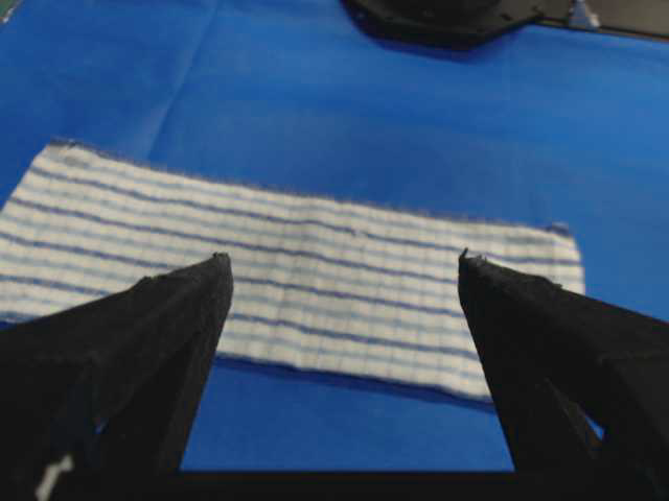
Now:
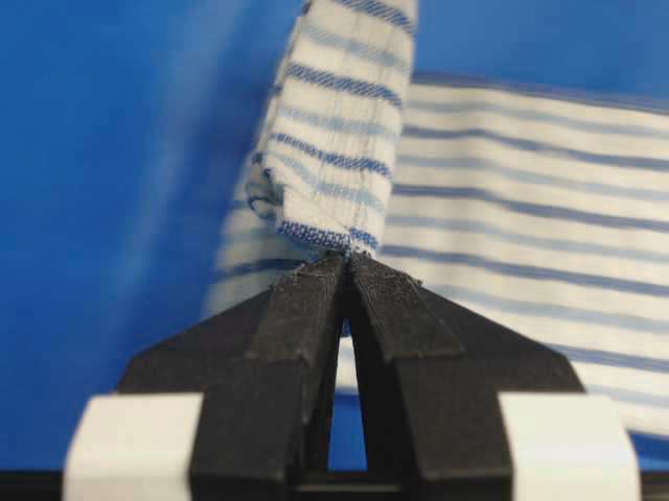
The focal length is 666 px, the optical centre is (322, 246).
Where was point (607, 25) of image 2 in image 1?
[388, 171]
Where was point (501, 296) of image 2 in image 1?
[308, 305]
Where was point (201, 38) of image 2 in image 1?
[136, 162]
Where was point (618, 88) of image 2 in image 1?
[390, 204]
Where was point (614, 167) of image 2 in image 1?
[380, 243]
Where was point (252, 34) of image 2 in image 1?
[170, 162]
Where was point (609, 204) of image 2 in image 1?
[376, 261]
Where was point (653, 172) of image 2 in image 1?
[403, 247]
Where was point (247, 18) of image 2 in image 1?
[167, 153]
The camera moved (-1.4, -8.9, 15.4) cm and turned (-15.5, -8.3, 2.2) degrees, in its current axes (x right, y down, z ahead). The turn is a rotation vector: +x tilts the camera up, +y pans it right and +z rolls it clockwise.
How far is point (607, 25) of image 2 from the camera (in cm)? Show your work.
Same point in image 1: (388, 171)
Lens distortion: small
Without the rotation = (388, 171) rotated by (15.5, 8.3, -2.2) degrees = (490, -32)
Disparity in x = 490 - 607 = -117 px
Pixels from centre = 490 - 322 = 168 px
Depth = (focal length * move right - pixels from centre * move ahead) / disparity = (666 * (-1.4) - 168 * 15.4) / (-117) = (-932.4 - 2587.2) / (-117) = -3519.6 / (-117) = 30.1 cm
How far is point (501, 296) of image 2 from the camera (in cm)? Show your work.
Same point in image 1: (308, 305)
Lens distortion: small
Without the rotation = (308, 305) rotated by (15.5, 8.3, -2.2) degrees = (405, 121)
Disparity in y = 121 - 296 = -175 px
Pixels from centre = 121 - 246 = -125 px
Depth = (focal length * move down - pixels from centre * move ahead) / disparity = (666 * (-8.9) - (-125) * 15.4) / (-175) = (-5927.4 - (-1925)) / (-175) = -4002.4 / (-175) = 22.9 cm
